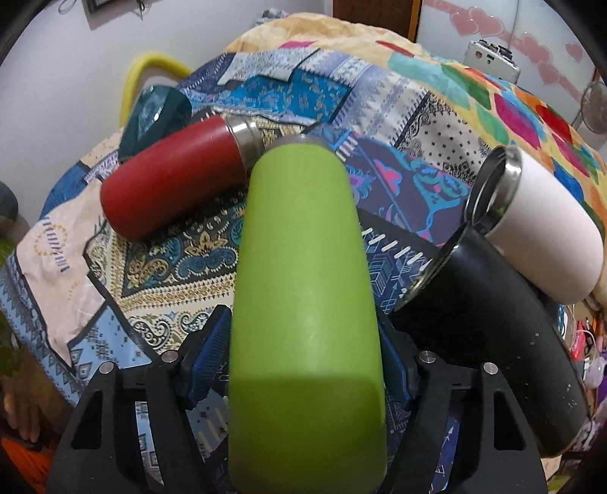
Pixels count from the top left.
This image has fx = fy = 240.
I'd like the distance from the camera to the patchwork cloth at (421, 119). 30.8cm.
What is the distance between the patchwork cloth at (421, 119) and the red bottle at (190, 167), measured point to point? 37.0cm.
